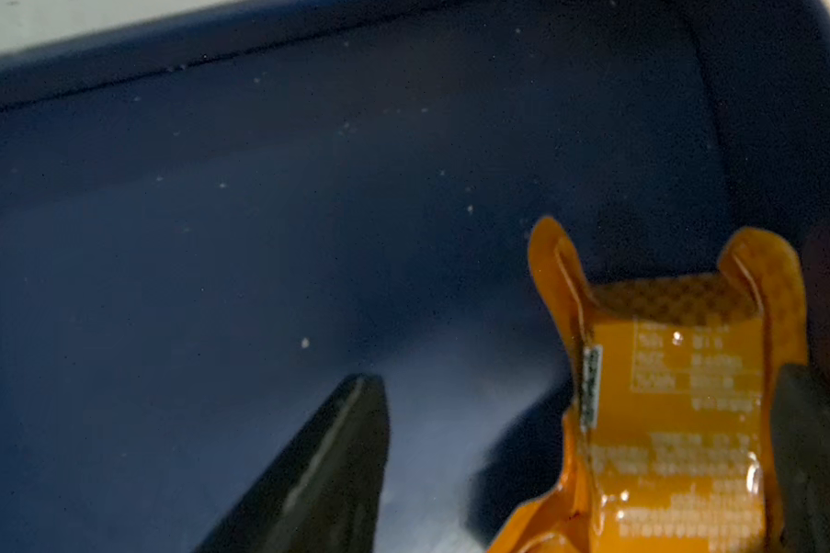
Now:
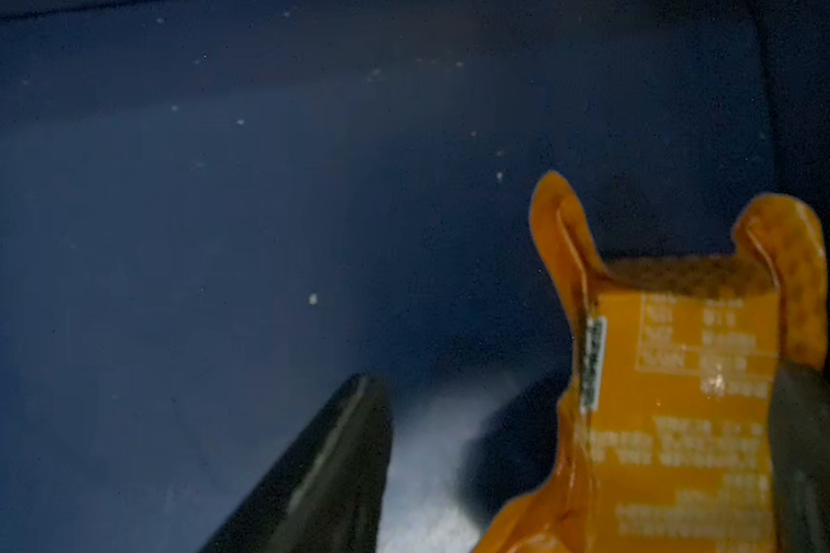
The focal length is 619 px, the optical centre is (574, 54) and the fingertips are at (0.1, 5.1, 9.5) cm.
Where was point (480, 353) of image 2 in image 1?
[473, 380]
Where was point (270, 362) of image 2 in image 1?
[268, 407]
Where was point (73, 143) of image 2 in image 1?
[63, 223]
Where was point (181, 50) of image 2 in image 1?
[159, 124]
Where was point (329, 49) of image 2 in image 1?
[300, 108]
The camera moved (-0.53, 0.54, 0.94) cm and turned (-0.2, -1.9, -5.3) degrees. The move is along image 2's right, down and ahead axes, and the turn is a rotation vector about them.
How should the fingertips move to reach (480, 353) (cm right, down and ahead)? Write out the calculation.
In image 1: (473, 380)
Lens distortion: small, but non-square pixels can throw off triangulation
Depth by eye ≈ 11.2 cm
Right of the camera ≈ -1.7 cm
Down from the camera ≈ 5.1 cm
From the fingertips = (right, down, depth) - fingertips = (-1.7, 5.1, 11.2) - (0.1, 5.1, 9.5) = (-1.8, 0.0, 1.7) cm
Between the fingers? maybe
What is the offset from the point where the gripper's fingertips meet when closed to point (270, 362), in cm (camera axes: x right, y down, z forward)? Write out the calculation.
In image 1: (268, 407)
Lens distortion: small
With the camera's turn undone = (268, 407) rotated by (0.2, 1.9, 5.3) degrees = (263, 370)
Shift in y = 370 - 362 = 8 px, too small to triangulate
Depth by eye ≈ 10.9 cm
Right of the camera ≈ -5.4 cm
Down from the camera ≈ 5.1 cm
From the fingertips = (right, down, depth) - fingertips = (-5.4, 5.1, 10.9) - (0.1, 5.1, 9.5) = (-5.5, 0.0, 1.4) cm
Between the fingers? no
